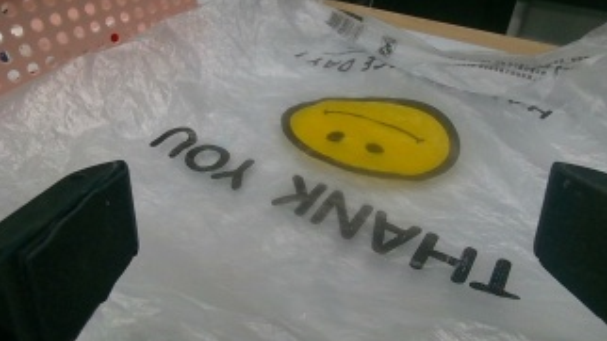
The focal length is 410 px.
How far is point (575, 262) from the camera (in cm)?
7.9
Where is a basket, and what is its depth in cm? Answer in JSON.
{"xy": [44, 21], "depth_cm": 31.2}
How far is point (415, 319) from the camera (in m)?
0.172
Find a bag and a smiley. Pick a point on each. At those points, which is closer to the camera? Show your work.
Bag: at (213, 245), depth: about 20.5 cm
Smiley: at (370, 136), depth: about 27.1 cm
Compare the depths: 20.5 < 27.1
Closer to the camera: bag
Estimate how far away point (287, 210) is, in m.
0.222
